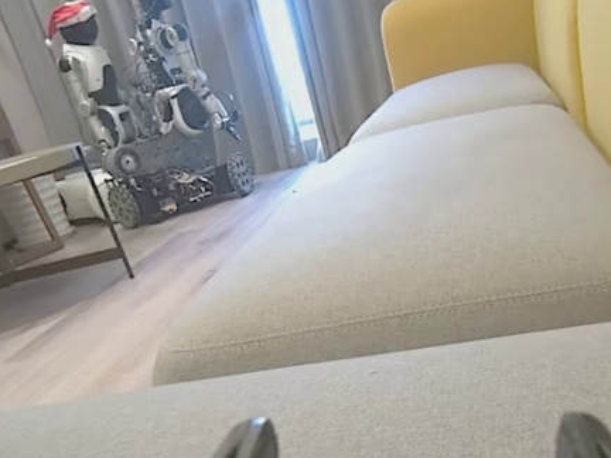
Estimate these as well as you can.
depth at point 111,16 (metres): 4.16
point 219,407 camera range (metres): 0.46
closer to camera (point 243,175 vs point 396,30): point 396,30
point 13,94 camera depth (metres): 4.05
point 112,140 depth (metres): 3.88
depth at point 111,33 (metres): 4.18
